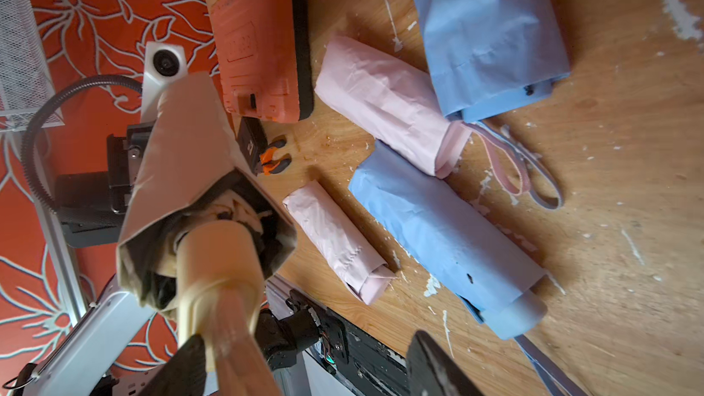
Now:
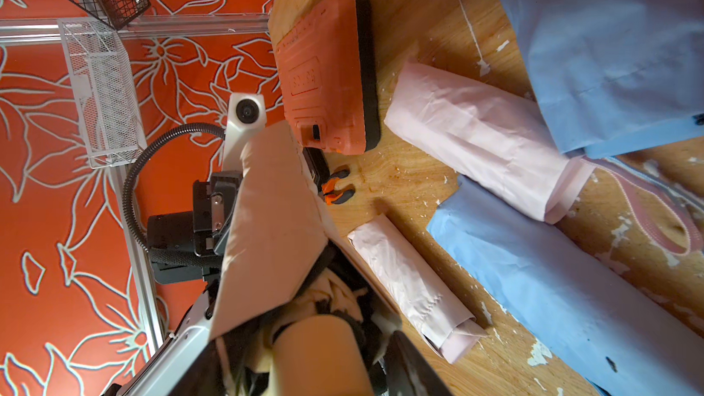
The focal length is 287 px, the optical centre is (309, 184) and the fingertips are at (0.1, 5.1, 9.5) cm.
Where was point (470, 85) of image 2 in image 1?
[385, 59]
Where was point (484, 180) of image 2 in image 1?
[393, 142]
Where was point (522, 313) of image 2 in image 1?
[417, 252]
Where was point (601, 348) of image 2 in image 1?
[464, 267]
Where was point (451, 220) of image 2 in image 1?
[366, 178]
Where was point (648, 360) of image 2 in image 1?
[491, 271]
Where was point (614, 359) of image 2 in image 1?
[471, 274]
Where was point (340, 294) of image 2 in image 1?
[243, 211]
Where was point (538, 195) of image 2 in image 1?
[429, 153]
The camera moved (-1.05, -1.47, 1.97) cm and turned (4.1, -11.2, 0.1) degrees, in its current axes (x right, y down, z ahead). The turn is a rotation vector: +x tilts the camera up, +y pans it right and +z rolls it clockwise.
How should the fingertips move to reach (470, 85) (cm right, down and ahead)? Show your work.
Same point in image 1: (385, 59)
Lens distortion: small
With the camera's turn undone = (385, 59) rotated by (-4.1, 11.2, -0.1) degrees = (446, 74)
Parallax in x = 446 − 470 = -24 px
Pixels from centre = 446 − 309 = 137 px
Depth = (focal length × move right − pixels from centre × move ahead) / parallax = (287 × (-1.05) − 137 × 1.97) / (-24) = (-301.35 − 269.89) / (-24) = -571.24 / (-24) = 23.8 cm
Right of the camera ≈ 13.4 cm
Down from the camera ≈ -7.7 cm
Offset = (right, down, depth) − fingertips = (13.4, -7.7, 23.8) − (0.1, 5.1, 9.5) = (13.3, -12.8, 14.3) cm
Would closing now pinch that exact spot? no
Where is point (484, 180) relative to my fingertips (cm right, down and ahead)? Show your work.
Same point in image 1: (393, 142)
Lens distortion: small
With the camera's turn undone = (393, 142) rotated by (-4.1, 11.2, -0.1) degrees = (457, 160)
Parallax in x = 457 − 484 = -27 px
Pixels from centre = 457 − 309 = 148 px
Depth = (focal length × move right − pixels from centre × move ahead) / parallax = (287 × (-1.05) − 148 × 1.97) / (-27) = (-301.35 − 291.56) / (-27) = -592.91 / (-27) = 22.0 cm
Right of the camera = (x − centre x) × depth / focal length = (484 − 309) × 22.0 / 287 = 13.4 cm
Down from the camera = (y − centre y) × depth / focal length = (180 − 184) × 22.0 / 287 = -0.3 cm
Offset = (right, down, depth) − fingertips = (13.4, -0.3, 22.0) − (0.1, 5.1, 9.5) = (13.3, -5.4, 12.5) cm
Would closing now pinch that exact spot? no
